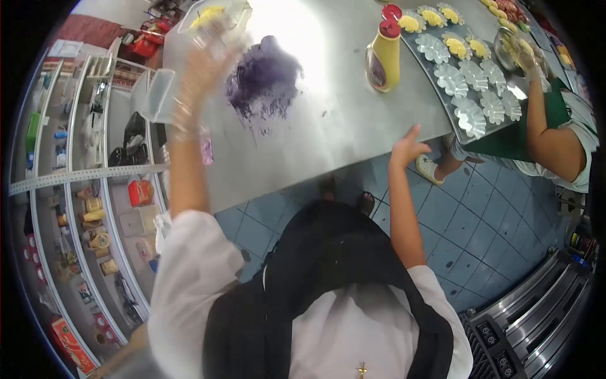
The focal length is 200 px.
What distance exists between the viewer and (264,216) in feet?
4.857

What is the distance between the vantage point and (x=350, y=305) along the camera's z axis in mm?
185

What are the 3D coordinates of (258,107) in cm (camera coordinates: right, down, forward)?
(-13.2, -24.1, 48.1)

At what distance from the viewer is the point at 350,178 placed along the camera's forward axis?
4.223 feet

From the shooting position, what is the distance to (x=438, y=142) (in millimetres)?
1130

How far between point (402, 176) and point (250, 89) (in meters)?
0.452

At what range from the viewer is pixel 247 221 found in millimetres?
1539

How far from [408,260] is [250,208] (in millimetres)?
1338

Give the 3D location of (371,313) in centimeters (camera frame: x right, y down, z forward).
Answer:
(7.1, 13.0, 17.7)

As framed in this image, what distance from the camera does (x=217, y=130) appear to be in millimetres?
522

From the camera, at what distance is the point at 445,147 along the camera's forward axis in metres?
1.083

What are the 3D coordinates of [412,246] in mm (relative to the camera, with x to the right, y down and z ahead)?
(213, 104, 343)

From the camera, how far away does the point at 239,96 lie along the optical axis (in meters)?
0.483

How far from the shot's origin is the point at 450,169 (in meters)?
1.000

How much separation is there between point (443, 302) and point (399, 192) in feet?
0.822

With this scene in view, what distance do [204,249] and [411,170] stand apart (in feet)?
4.357
